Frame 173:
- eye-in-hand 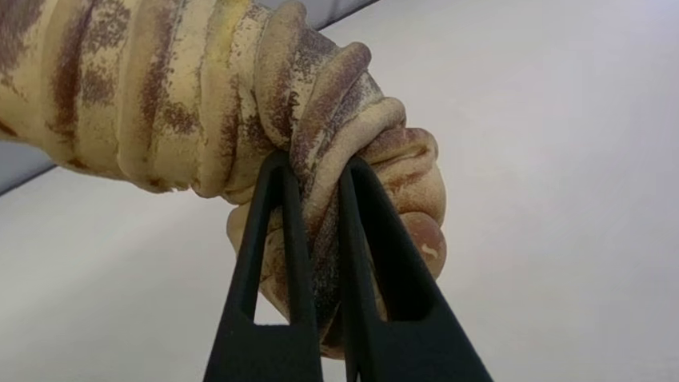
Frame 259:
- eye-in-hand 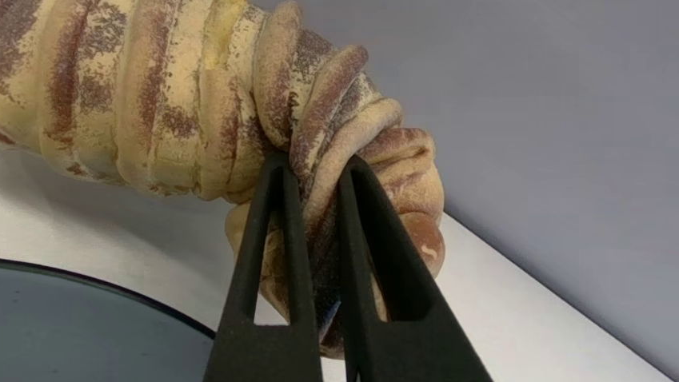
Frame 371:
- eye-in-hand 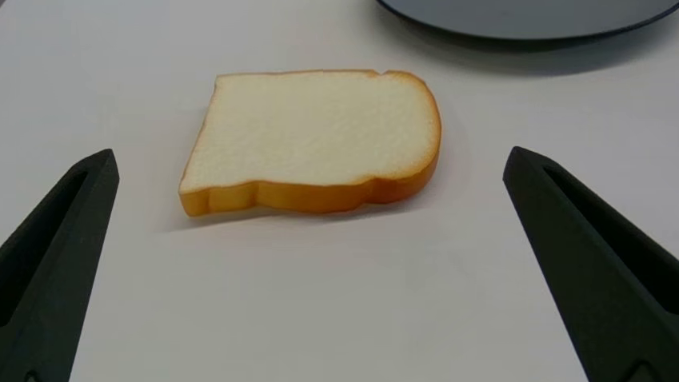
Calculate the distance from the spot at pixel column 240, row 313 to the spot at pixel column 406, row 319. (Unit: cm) 7.3 centimeters
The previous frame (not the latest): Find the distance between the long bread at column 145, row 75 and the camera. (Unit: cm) Around 9.9 centimeters.
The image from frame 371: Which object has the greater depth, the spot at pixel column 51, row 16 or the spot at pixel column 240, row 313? It would be the spot at pixel column 51, row 16.
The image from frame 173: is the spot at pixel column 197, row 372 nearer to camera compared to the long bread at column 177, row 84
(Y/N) N
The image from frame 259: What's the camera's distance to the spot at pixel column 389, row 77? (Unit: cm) I'd estimate 19.6 centimeters.
